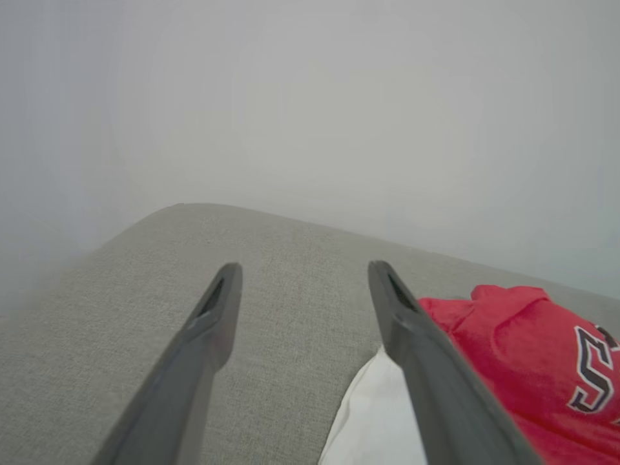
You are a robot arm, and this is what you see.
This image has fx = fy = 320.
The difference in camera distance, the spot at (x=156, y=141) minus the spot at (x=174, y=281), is 25.5 centimetres.
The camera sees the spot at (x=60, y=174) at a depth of 62.2 centimetres.
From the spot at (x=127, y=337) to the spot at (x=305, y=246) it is 22.2 centimetres.
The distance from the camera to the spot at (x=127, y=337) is 26.2 centimetres.
